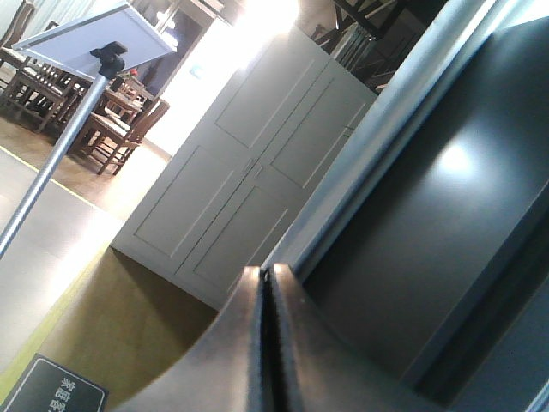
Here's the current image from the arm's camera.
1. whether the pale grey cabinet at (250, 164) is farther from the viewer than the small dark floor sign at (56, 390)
Yes
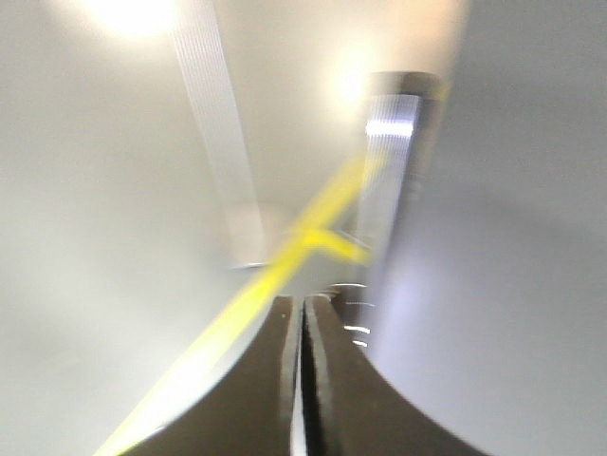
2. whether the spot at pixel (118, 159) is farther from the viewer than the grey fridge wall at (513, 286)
Yes
